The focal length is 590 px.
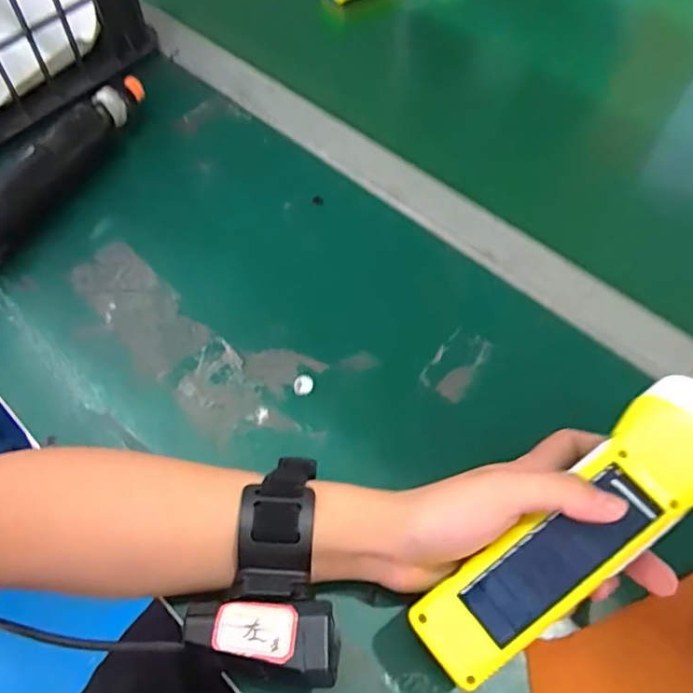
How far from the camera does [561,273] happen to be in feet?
1.382

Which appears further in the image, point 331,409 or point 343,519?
point 331,409

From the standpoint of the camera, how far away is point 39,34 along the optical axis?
18.63 inches

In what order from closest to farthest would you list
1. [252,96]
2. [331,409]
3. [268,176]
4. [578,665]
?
[578,665]
[331,409]
[268,176]
[252,96]

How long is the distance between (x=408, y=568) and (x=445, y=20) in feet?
3.132

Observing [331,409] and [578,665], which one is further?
[331,409]

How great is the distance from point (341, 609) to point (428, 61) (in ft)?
3.290

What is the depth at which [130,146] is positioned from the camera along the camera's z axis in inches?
19.25

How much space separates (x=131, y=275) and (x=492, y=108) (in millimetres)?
903

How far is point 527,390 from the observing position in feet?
1.246

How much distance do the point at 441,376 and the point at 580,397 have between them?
86 mm

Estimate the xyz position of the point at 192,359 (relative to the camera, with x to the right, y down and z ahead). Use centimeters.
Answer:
(-10.2, 0.9, 38.4)

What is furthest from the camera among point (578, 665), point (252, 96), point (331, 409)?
point (252, 96)

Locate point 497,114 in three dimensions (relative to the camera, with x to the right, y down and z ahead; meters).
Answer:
(0.278, -0.429, 1.128)

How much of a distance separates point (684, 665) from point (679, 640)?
0.011 m

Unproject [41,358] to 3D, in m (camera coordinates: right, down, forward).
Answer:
(-0.207, 0.008, 0.385)

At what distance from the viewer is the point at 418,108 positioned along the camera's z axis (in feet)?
3.786

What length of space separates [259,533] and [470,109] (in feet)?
3.432

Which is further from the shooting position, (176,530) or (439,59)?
(439,59)

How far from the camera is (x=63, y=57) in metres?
0.503

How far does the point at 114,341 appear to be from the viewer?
391 mm

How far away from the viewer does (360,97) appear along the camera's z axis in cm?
116.3

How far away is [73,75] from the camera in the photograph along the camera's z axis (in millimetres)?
521
